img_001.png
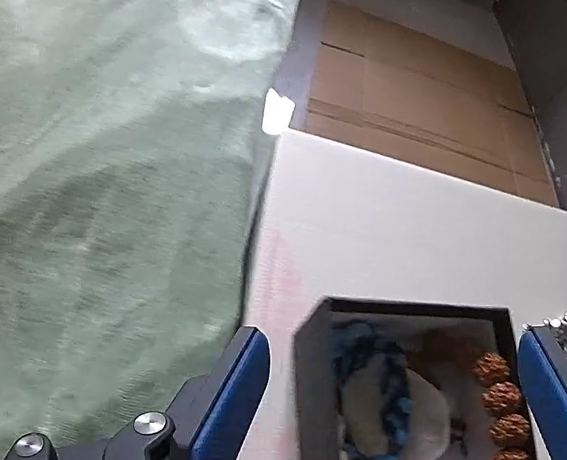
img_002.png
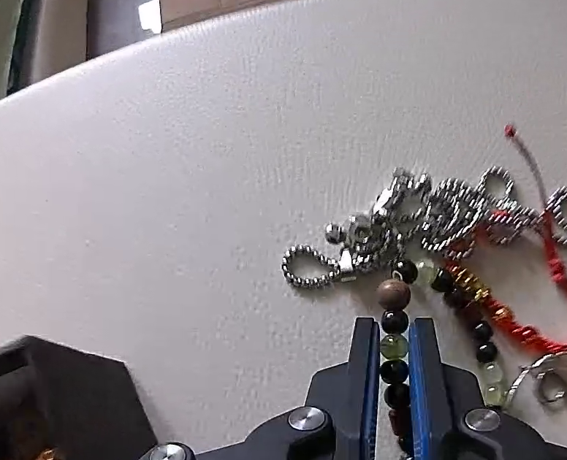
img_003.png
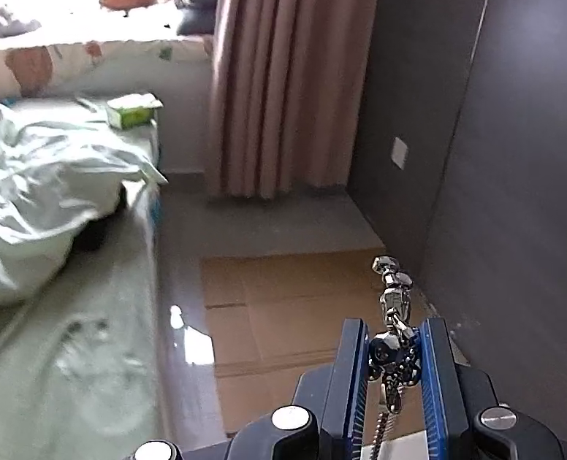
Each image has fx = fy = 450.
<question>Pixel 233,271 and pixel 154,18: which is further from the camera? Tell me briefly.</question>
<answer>Pixel 154,18 is the more distant one.</answer>
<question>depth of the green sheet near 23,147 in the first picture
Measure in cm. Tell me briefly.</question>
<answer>Close to 25.7 centimetres.</answer>
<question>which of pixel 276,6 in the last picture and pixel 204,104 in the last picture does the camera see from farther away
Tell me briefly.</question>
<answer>I'd go with pixel 204,104 in the last picture.</answer>
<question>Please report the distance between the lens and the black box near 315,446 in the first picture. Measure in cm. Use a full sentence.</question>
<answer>The camera is 18.5 centimetres from the black box near 315,446 in the first picture.</answer>
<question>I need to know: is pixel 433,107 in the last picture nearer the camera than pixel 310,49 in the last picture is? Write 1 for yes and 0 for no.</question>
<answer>1</answer>
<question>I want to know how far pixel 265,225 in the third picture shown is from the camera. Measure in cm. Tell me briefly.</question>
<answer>About 172.3 centimetres from the camera.</answer>
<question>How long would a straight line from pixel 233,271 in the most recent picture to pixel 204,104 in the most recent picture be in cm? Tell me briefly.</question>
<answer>Approximately 67.4 centimetres.</answer>
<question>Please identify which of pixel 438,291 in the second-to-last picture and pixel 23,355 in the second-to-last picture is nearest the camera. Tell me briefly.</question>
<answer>Pixel 23,355 in the second-to-last picture is closer.</answer>
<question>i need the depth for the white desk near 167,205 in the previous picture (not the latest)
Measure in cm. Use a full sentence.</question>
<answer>The white desk near 167,205 in the previous picture (not the latest) sits about 16.1 centimetres away.</answer>
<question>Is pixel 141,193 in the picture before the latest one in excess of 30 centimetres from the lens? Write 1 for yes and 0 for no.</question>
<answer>0</answer>
